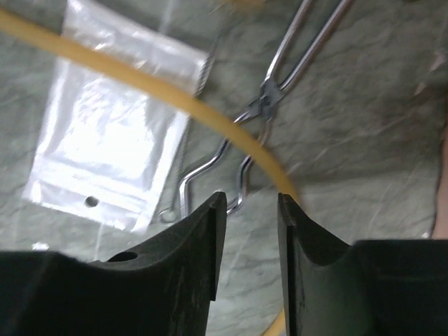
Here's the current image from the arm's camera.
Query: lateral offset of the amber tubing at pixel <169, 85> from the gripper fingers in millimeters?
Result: left by 36 millimeters
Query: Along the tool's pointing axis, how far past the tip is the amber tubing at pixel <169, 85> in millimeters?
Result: about 33 millimeters
